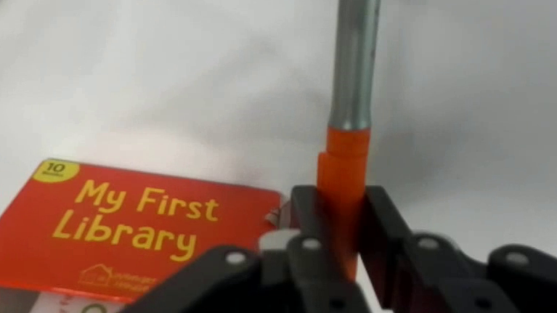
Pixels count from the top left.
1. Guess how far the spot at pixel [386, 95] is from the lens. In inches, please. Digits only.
10.6
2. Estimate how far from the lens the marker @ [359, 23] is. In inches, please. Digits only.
5.8
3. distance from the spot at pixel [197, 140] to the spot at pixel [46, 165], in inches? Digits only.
3.4
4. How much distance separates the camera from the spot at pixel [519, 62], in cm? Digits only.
25.6
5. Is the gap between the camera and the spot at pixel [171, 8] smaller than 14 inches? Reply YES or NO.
YES
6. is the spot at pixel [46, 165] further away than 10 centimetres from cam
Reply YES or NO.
YES
